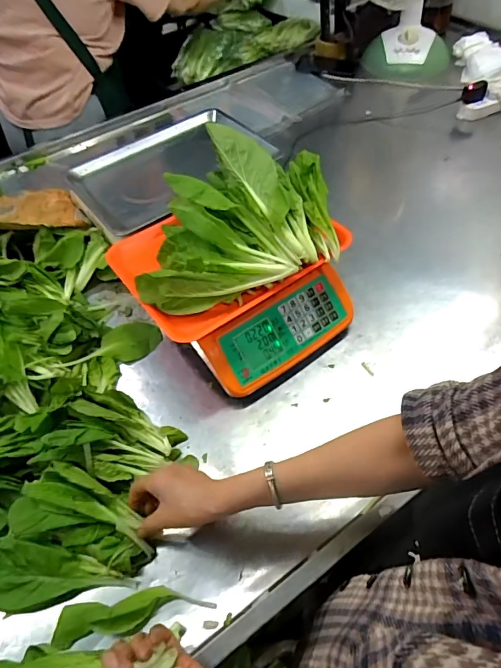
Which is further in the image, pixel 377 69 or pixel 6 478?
pixel 377 69

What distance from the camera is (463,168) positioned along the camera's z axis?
1.023 metres

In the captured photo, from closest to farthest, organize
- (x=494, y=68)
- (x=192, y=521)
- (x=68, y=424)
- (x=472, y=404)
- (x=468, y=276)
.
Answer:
(x=472, y=404), (x=192, y=521), (x=68, y=424), (x=468, y=276), (x=494, y=68)

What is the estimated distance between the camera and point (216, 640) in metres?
0.416

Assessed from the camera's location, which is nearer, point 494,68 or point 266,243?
point 266,243

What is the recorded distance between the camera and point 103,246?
0.766 m

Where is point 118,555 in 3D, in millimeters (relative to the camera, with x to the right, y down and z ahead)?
(-144, 248, 475)

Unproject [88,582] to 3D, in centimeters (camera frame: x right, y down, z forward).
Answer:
(-17.8, 27.9, 47.7)

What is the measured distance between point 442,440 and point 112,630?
15.25 inches

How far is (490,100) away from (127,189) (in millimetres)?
824

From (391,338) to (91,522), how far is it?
18.83 inches

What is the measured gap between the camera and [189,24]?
1438mm

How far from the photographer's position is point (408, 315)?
677mm

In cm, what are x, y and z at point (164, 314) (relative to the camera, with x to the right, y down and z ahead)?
(-10.7, -2.2, 55.6)

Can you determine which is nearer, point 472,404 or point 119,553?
point 472,404

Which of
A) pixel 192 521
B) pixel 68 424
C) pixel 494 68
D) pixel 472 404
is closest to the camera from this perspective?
pixel 472 404

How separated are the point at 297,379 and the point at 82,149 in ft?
2.725

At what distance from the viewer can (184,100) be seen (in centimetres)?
112.2

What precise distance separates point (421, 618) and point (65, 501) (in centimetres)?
38.7

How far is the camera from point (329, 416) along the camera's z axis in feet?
1.920

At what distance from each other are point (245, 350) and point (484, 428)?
343 mm

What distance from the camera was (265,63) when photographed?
1.234 meters

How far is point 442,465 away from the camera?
34.2 cm
